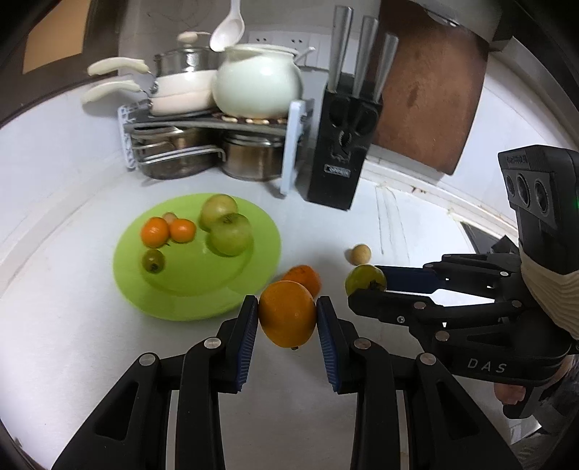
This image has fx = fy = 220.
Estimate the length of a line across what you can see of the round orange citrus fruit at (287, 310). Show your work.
Real size ≈ 3.7 cm
Edge pixels: (287, 280), (287, 348)
Size in the image = 348 − 280 = 68 px
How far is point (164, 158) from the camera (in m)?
0.325
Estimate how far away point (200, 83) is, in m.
0.309
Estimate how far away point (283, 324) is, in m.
0.106
